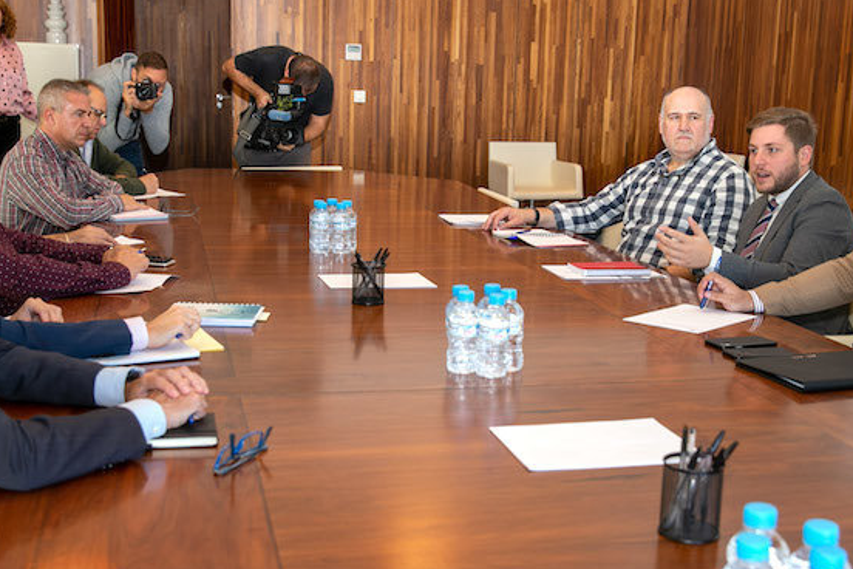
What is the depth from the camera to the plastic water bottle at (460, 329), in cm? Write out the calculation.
Opposite edges: (460, 284), (460, 375)
Actual span across the line of sight: about 19.6 cm
Span in pixels = 375 - 284 = 91 px
Focal length: about 970 px
Distance = focal length * actual span / span in pixels = 970 * 19.6 / 91 = 208.9 cm
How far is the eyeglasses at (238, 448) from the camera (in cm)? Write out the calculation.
Opposite edges: (213, 462), (272, 430)
Actual span across the line of sight: about 10.9 cm
Span in pixels = sqrt((272 - 213)^2 + (462 - 430)^2) = 67 px
Distance = focal length * actual span / span in pixels = 970 * 10.9 / 67 = 157.8 cm
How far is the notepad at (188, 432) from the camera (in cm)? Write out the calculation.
Opposite edges: (149, 443), (217, 431)
Actual span across the line of sight: about 11.7 cm
Span in pixels = sqrt((217 - 149)^2 + (443 - 431)^2) = 69 px
Distance = focal length * actual span / span in pixels = 970 * 11.7 / 69 = 164.5 cm
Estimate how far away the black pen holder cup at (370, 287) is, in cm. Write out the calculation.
Opposite edges: (368, 262), (368, 306)
Actual span across the line of sight: about 12.3 cm
Span in pixels = 306 - 262 = 44 px
Distance = focal length * actual span / span in pixels = 970 * 12.3 / 44 = 271.2 cm
